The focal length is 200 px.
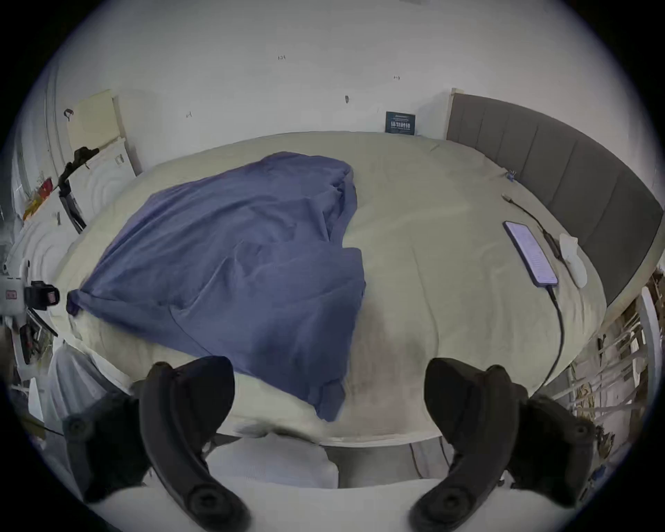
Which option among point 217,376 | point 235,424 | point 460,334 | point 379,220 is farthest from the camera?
point 379,220

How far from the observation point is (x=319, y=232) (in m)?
0.264

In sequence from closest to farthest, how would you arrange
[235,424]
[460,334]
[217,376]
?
[217,376]
[235,424]
[460,334]

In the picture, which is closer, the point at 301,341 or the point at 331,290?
the point at 301,341

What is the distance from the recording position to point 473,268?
23.5 centimetres

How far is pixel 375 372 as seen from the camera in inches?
6.36

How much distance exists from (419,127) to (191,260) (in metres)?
1.257

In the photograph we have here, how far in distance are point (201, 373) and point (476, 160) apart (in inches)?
32.81

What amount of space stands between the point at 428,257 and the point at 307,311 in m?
0.175

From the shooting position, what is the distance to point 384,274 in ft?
0.759

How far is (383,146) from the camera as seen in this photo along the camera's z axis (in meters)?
0.586

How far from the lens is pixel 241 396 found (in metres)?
0.146

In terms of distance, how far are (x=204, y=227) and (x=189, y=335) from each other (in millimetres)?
197

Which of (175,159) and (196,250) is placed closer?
(196,250)

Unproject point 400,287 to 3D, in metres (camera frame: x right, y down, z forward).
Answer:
(0.079, 0.025, 0.219)

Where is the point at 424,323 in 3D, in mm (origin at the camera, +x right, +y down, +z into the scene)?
(97, 61, 189)

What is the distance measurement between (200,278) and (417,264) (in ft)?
0.945

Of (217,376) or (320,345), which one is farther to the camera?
(320,345)

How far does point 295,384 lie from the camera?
0.481 ft

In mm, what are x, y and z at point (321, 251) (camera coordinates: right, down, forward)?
(-14, -18, 240)

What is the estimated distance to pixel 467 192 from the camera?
1.202ft

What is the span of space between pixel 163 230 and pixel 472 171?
802 millimetres

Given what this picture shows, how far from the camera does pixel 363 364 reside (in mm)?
167
